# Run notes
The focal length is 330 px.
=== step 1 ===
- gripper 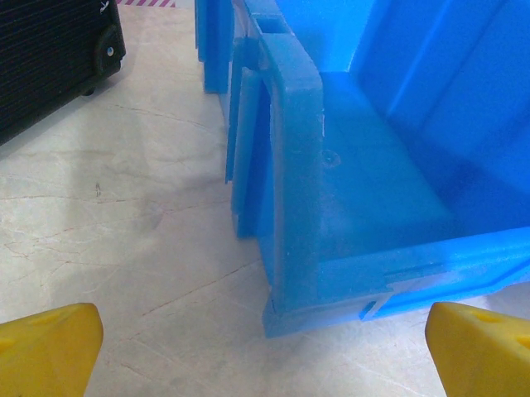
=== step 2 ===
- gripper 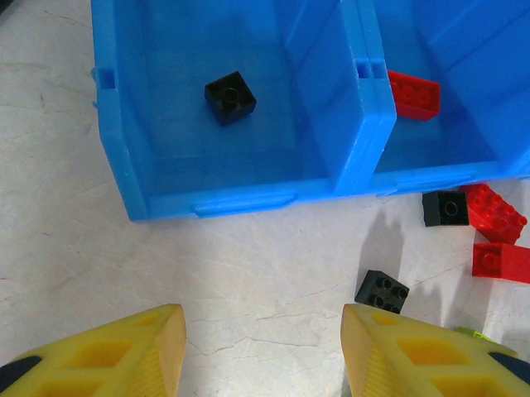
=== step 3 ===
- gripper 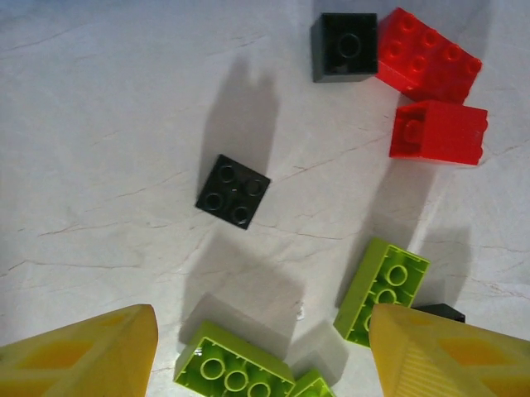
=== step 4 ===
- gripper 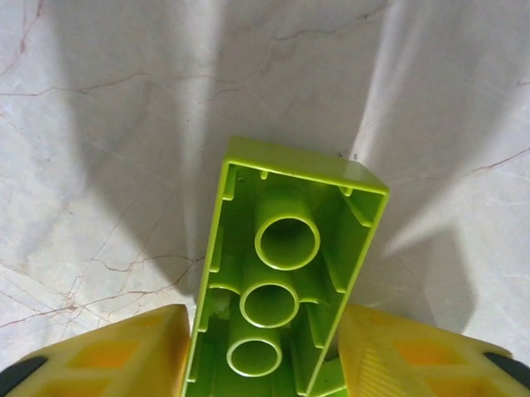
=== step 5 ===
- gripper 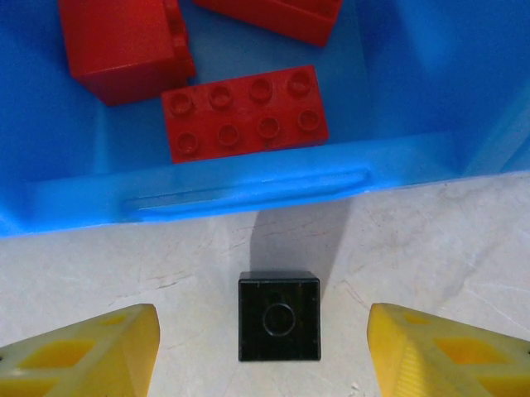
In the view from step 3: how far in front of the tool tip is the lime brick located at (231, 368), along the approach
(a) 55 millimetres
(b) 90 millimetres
(a)
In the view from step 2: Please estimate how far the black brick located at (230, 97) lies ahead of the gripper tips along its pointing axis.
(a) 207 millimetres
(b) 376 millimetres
(a)
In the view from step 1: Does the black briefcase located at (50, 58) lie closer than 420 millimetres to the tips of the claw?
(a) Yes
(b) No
(a)
